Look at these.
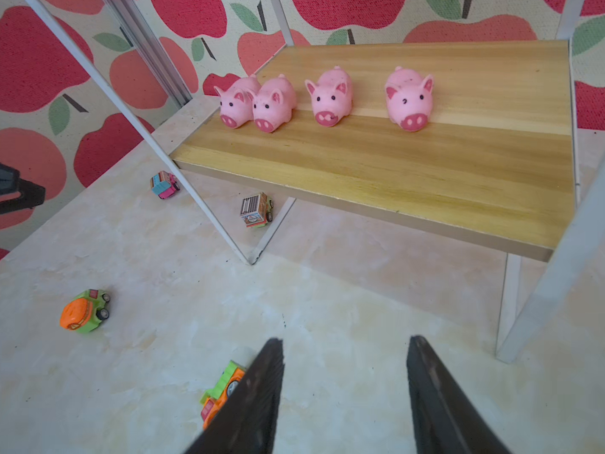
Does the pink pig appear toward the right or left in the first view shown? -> right
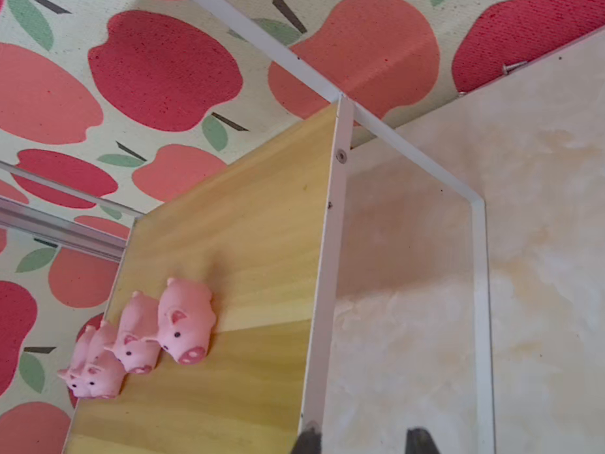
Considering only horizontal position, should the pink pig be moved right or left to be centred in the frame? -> right
